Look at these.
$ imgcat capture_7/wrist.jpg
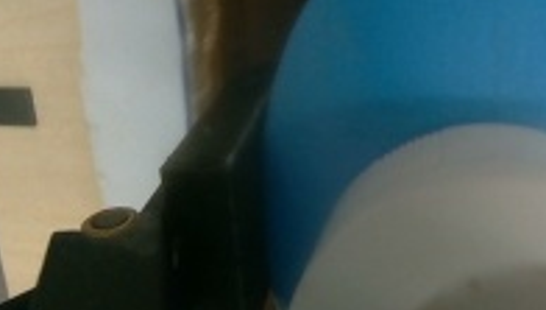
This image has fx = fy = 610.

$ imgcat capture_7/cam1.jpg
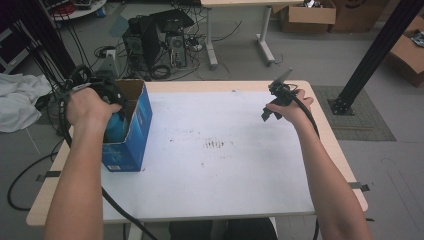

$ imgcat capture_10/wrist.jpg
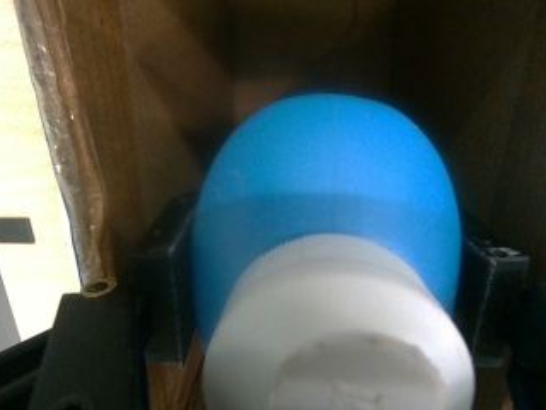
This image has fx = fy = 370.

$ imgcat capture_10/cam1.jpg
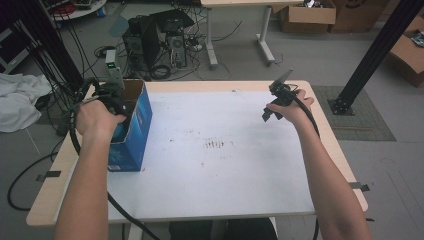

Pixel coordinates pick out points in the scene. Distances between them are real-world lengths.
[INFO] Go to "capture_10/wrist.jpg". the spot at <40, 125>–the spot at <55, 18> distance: 23 cm
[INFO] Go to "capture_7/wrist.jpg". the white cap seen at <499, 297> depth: 5 cm
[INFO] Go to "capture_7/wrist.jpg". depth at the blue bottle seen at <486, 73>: 7 cm
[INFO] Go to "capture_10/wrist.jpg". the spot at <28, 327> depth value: 32 cm
